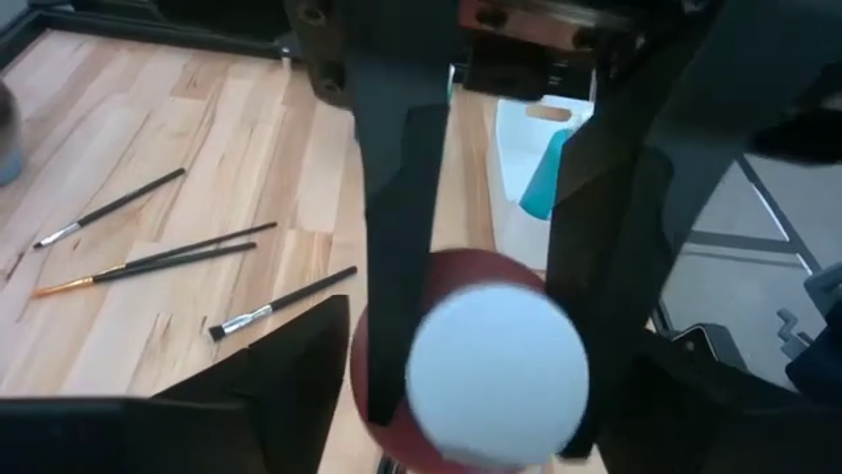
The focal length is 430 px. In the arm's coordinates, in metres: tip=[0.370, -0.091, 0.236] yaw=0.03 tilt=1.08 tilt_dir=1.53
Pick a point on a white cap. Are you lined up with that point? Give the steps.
White cap: pixel (497, 360)
Where the gripper would land if lowered vertically: (463, 315)
Offset right in the image ≈ -0.004 m
Offset up in the image ≈ -0.030 m
Image right, in the arm's axes = (cos(yaw), sin(yaw)) = (cos(0.03), sin(0.03)) = (1.000, 0.030)
Image up, in the arm's axes = (-sin(yaw), cos(yaw)) = (-0.030, 1.000)
Move = offset right × image right + offset up × image up = -0.004 × (1.000, 0.030) + (-0.030) × (-0.030, 1.000) = (-0.003, -0.030) m
New position = tip + move = (0.370, -0.091) + (-0.003, -0.030) = (0.367, -0.121) m
Distance to move = √((-0.003)² + (-0.030)²) = 0.030 m
Lined up (within 0.02 m)? 0.030 ≥ 0.02, so no
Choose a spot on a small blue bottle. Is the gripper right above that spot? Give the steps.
Small blue bottle: pixel (540, 196)
Where the gripper would land if lowered vertically: (463, 315)
Offset right in the image ≈ 0.107 m
Offset up in the image ≈ 0.209 m
Image right, in the arm's axes = (cos(yaw), sin(yaw)) = (cos(0.03), sin(0.03)) = (1.000, 0.030)
Image up, in the arm's axes = (-sin(yaw), cos(yaw)) = (-0.030, 1.000)
Move = offset right × image right + offset up × image up = 0.107 × (1.000, 0.030) + 0.209 × (-0.030, 1.000) = (0.101, 0.212) m
New position = tip + move = (0.370, -0.091) + (0.101, 0.212) = (0.471, 0.121) m
Distance to move = √(0.101² + 0.212²) = 0.235 m
Lined up (within 0.02 m)? 0.235 ≥ 0.02, so no
